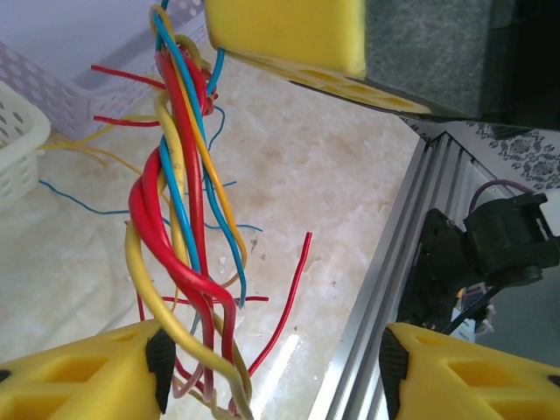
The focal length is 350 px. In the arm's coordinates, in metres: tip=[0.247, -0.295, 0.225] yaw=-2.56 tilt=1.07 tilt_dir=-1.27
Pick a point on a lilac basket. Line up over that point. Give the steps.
Lilac basket: at (53, 38)
Spot straight below the gripper: (143, 388)
Gap right in the image: about -0.153 m
Gap up in the image: about 0.306 m
Image right, in the arm's axes = (cos(yaw), sin(yaw)) = (cos(-2.56), sin(-2.56)) = (-0.836, -0.549)
Image up, in the arm's axes = (-sin(yaw), cos(yaw)) = (0.549, -0.836)
Move = gap right * image right + gap up * image up = -0.153 * (-0.836, -0.549) + 0.306 * (0.549, -0.836) = (0.296, -0.172) m
Target = tip + move = (0.247, -0.295) + (0.296, -0.172) = (0.543, -0.467) m
Length of the move = sqrt(0.296^2 + (-0.172)^2) = 0.342 m
Already lined up (within 0.02 m)? 0.342 >= 0.02, so no
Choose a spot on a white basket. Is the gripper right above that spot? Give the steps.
White basket: at (24, 126)
Spot straight below the gripper: (143, 388)
Gap right in the image: about -0.121 m
Gap up in the image: about 0.150 m
Image right, in the arm's axes = (cos(yaw), sin(yaw)) = (cos(-2.56), sin(-2.56)) = (-0.836, -0.549)
Image up, in the arm's axes = (-sin(yaw), cos(yaw)) = (0.549, -0.836)
Move = gap right * image right + gap up * image up = -0.121 * (-0.836, -0.549) + 0.150 * (0.549, -0.836) = (0.184, -0.059) m
Target = tip + move = (0.247, -0.295) + (0.184, -0.059) = (0.431, -0.354) m
Length of the move = sqrt(0.184^2 + (-0.059)^2) = 0.193 m
Lined up (within 0.02 m)? 0.193 >= 0.02, so no
